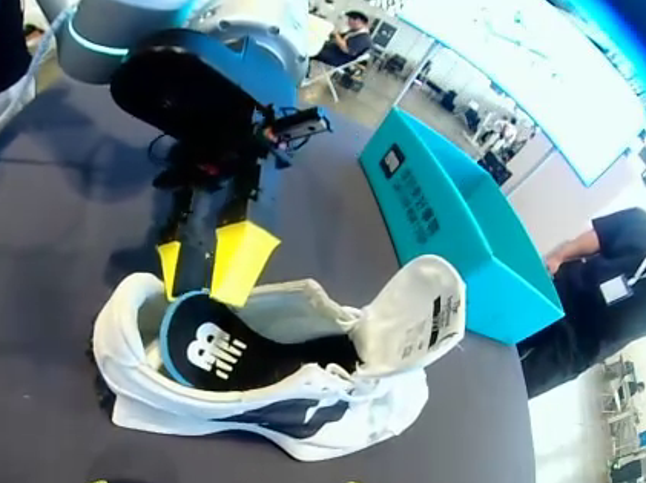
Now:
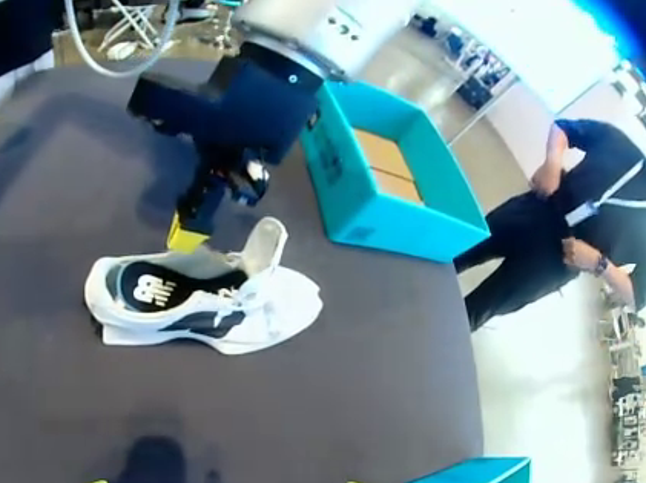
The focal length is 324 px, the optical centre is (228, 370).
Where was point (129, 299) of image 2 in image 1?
[177, 361]
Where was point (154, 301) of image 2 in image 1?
[214, 369]
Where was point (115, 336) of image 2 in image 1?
[136, 416]
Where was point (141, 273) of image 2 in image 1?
[204, 319]
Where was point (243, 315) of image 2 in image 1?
[346, 407]
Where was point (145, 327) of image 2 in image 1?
[191, 411]
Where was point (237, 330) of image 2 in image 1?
[330, 429]
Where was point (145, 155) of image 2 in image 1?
hidden
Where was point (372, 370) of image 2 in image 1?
[455, 476]
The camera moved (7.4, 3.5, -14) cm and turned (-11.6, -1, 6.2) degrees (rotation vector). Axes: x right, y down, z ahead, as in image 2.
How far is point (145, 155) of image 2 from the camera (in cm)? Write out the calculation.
Same point in image 1: hidden, so can't triangulate
Depth ≈ 44.4 cm
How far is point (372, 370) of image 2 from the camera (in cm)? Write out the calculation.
Same point in image 1: (455, 476)
Lens distortion: too large to triangulate
Depth ≈ 46.2 cm
